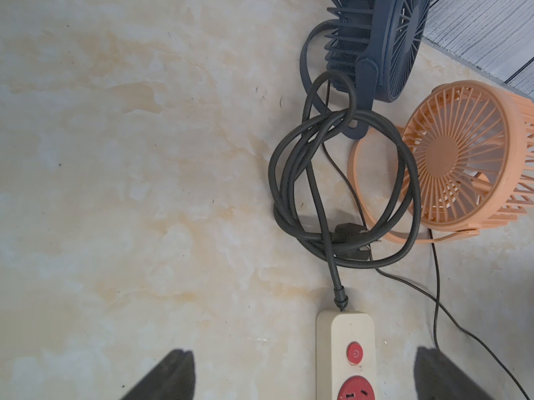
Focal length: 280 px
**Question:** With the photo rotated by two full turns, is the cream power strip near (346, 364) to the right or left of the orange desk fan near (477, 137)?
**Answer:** left

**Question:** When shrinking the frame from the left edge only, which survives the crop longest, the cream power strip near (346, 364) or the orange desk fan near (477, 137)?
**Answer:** the orange desk fan

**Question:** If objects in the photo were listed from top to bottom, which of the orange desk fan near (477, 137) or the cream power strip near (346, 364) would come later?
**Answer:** the cream power strip

